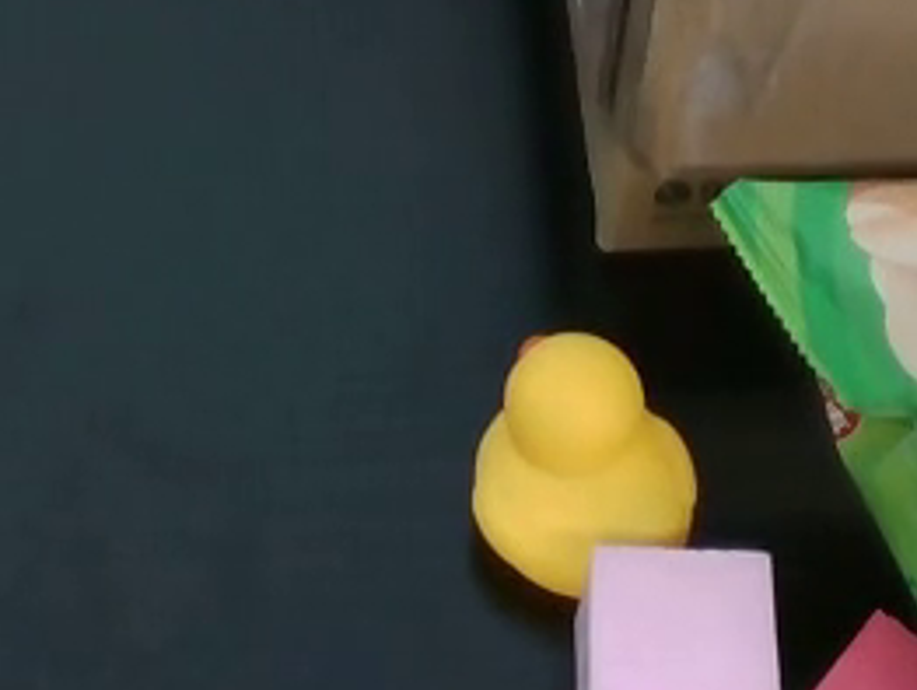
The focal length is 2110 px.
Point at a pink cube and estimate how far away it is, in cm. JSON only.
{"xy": [673, 621], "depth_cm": 41.1}
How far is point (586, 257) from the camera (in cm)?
50.1
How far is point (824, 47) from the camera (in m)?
0.437
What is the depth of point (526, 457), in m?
0.440
